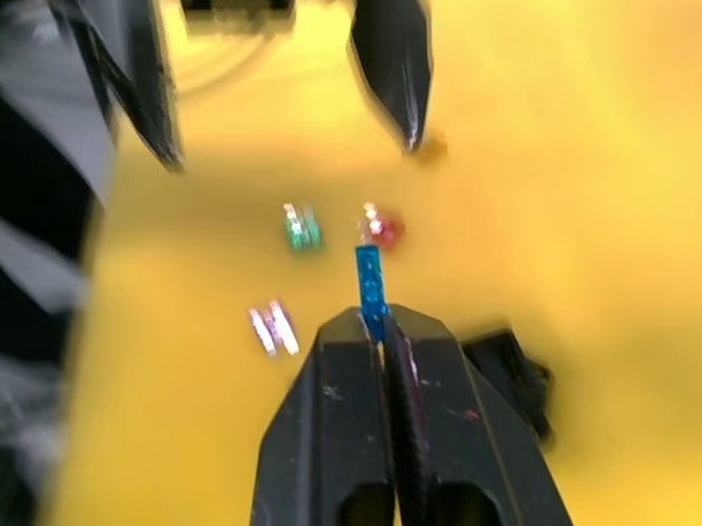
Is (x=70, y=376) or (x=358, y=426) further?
(x=70, y=376)

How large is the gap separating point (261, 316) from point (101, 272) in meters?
0.100

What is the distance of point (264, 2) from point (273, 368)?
0.475 ft

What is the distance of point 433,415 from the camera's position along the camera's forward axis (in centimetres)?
6.5

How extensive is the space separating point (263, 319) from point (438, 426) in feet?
0.623

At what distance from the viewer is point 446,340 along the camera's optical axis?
0.252ft

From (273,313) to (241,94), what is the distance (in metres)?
0.170

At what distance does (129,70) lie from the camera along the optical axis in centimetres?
11.5

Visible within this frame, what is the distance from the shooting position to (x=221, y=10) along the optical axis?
16.3 cm

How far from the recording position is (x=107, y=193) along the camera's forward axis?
0.312 m

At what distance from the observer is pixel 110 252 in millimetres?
284

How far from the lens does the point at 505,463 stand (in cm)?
6.2

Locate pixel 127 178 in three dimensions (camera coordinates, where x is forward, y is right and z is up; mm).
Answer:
(316, -137, 52)

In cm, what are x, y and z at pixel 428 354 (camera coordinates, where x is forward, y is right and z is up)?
(7.4, 1.1, -1.3)

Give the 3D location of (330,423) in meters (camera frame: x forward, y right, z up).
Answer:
(0.063, -0.003, -0.020)

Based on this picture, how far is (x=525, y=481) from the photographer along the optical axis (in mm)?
61

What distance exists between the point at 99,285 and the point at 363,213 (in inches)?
5.70

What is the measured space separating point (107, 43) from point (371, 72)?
0.070 m

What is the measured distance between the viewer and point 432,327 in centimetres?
8.2
